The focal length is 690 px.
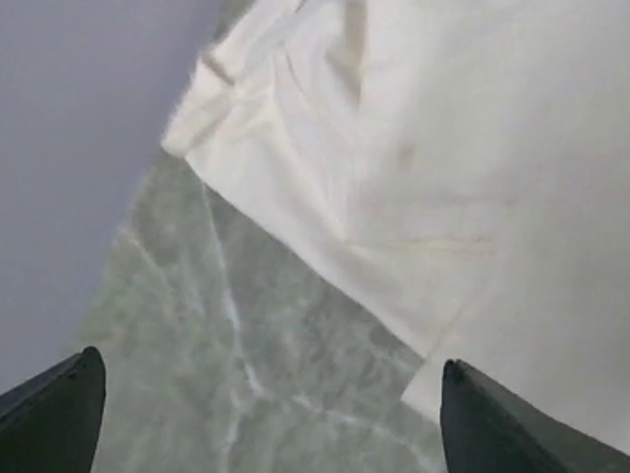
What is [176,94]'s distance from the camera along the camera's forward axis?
440 millimetres

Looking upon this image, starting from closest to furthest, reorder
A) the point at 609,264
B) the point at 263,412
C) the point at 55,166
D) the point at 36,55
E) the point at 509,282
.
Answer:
1. the point at 609,264
2. the point at 509,282
3. the point at 263,412
4. the point at 36,55
5. the point at 55,166

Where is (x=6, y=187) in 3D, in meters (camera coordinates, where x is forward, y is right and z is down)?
(0.393, -0.177, -0.028)

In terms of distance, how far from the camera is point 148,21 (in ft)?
1.34

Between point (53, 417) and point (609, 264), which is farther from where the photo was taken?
point (609, 264)

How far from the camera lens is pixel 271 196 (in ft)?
1.20

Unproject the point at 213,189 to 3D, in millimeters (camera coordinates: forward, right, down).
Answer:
(403, -59, -27)

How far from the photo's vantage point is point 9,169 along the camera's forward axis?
390 mm

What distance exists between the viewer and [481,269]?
0.979 ft

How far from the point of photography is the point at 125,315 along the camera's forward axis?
425mm

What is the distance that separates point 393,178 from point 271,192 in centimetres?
6.9

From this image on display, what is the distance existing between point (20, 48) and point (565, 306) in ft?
0.98

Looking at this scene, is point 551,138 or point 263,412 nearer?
point 551,138

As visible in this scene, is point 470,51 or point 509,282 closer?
point 509,282

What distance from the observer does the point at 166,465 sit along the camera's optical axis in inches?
15.01

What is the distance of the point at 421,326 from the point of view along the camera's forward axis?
30.9 centimetres

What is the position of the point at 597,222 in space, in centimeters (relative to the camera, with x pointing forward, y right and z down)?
(27.5, 11.1, -0.5)

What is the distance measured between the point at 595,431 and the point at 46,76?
0.33m

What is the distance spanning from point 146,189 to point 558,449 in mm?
376

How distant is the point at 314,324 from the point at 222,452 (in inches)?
3.49

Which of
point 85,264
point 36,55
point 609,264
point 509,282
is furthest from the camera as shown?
point 85,264

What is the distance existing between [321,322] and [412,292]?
0.169 ft

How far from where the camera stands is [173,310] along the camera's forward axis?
0.40 m
